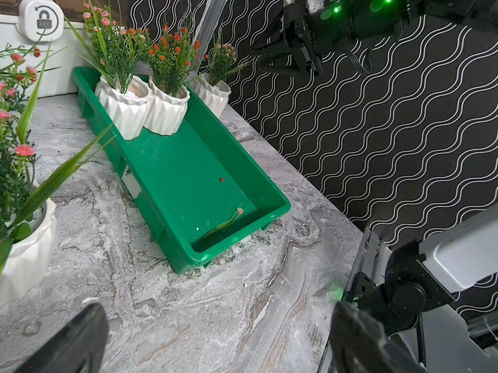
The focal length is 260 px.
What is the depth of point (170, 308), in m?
0.300
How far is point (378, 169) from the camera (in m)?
0.634
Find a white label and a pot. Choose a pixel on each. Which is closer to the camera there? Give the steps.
White label: at (128, 177), depth ≈ 37.2 cm
Pot: at (29, 258), depth ≈ 21.4 cm
Compare the depths: 21.4 < 37.2
Closer: pot
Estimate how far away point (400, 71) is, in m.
0.553
